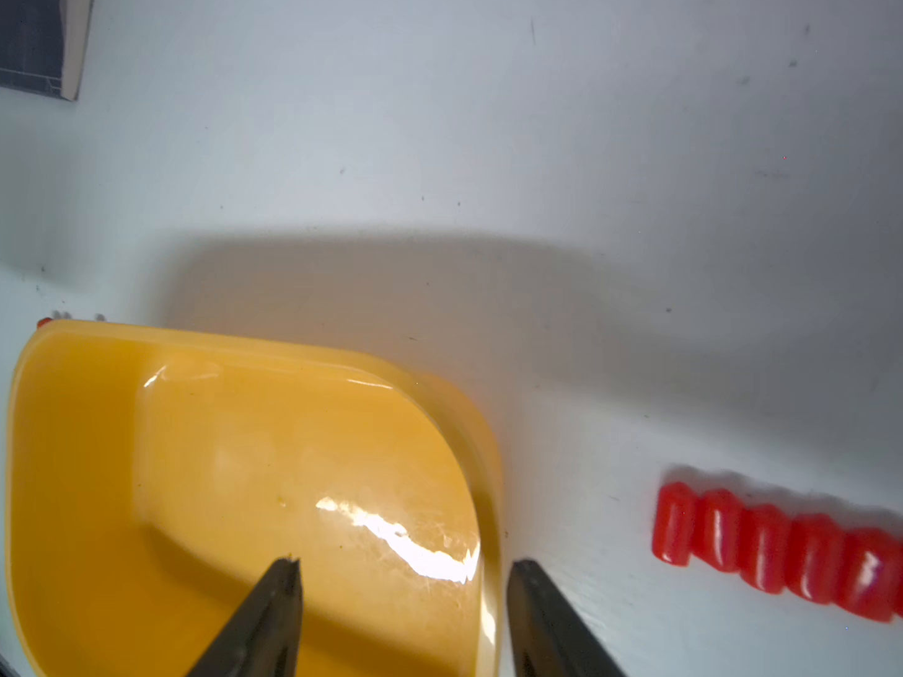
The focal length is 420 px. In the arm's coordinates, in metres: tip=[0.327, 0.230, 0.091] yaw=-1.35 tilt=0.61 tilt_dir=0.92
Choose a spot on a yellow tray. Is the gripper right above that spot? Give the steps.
Yellow tray: at (204, 454)
Going straight down, the gripper lands at: (482, 475)
Offset right in the image: about -0.158 m
Offset up in the image: about -0.009 m (measured parallel to the ground, though from here the point appears above the landing spot)
Image right, in the arm's axes = (cos(yaw), sin(yaw)) = (cos(-1.35), sin(-1.35)) = (0.219, -0.976)
Image up, in the arm's axes = (-sin(yaw), cos(yaw)) = (0.976, 0.219)
Move = offset right * image right + offset up * image up = -0.158 * (0.219, -0.976) + (-0.009) * (0.976, 0.219) = (-0.043, 0.152) m
New position = tip + move = (0.327, 0.230) + (-0.043, 0.152) = (0.284, 0.382) m
Distance to move = sqrt((-0.043)^2 + 0.152^2) = 0.158 m
Lined up (within 0.02 m)? 0.158 >= 0.02, so no
